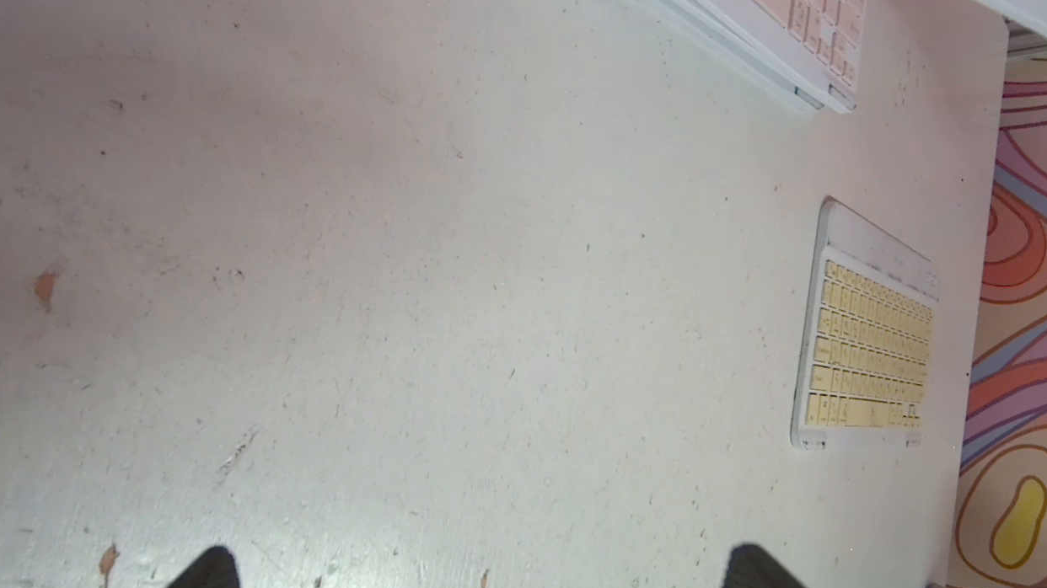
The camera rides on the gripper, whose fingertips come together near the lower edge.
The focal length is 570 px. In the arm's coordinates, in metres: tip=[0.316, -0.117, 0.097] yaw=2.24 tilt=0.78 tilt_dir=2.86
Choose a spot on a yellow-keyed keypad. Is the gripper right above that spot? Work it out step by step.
Yellow-keyed keypad: pixel (873, 327)
Where the gripper would land: (295, 441)
Error right in the image ≈ 0.426 m
Error up in the image ≈ -0.012 m (measured in the arm's xy plane; from this camera angle, the point appears above the landing spot)
Image right, in the arm's axes = (cos(yaw), sin(yaw)) = (cos(2.24), sin(2.24)) = (-0.620, 0.784)
Image up, in the arm's axes = (-sin(yaw), cos(yaw)) = (-0.784, -0.620)
Move = error right × image right + error up × image up = 0.426 × (-0.620, 0.784) + (-0.012) × (-0.784, -0.620) = (-0.255, 0.341) m
Target = tip + move = (0.316, -0.117) + (-0.255, 0.341) = (0.061, 0.224) m
Length of the move = √((-0.255)² + 0.341²) = 0.426 m
Lined up (within 0.02 m)? 0.426 ≥ 0.02, so no
